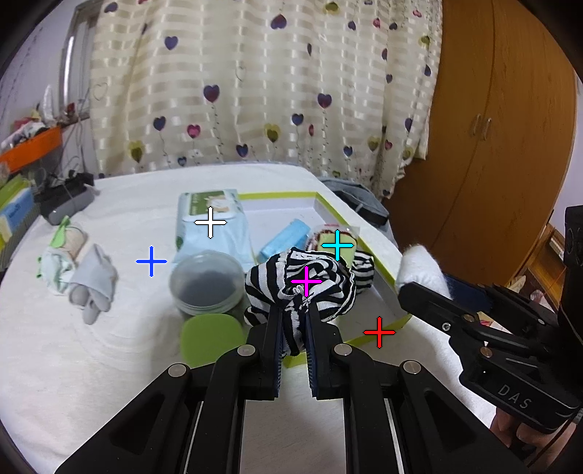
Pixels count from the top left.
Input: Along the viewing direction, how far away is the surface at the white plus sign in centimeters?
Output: 23.5 cm
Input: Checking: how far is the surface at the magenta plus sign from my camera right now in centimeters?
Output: 12.1 cm
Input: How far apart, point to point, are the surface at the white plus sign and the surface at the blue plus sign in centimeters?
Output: 11.4 cm
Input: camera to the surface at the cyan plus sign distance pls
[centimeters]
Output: 24.4 cm
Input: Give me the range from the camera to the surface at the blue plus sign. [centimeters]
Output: 26.1 cm
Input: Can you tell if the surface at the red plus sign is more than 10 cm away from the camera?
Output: yes
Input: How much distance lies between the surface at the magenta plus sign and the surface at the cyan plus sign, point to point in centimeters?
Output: 13.2 cm
